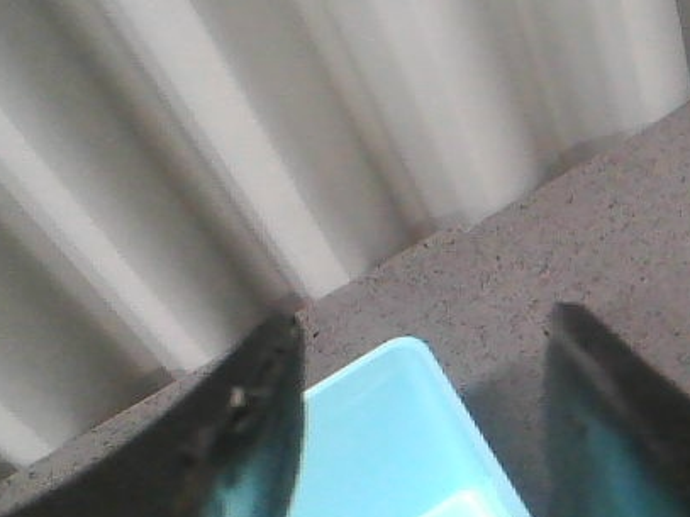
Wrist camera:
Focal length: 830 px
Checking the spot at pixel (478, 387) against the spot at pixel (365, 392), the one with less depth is the spot at pixel (365, 392).
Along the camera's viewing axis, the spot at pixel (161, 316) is 523 millimeters out.
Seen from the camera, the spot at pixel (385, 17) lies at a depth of 463 millimeters.
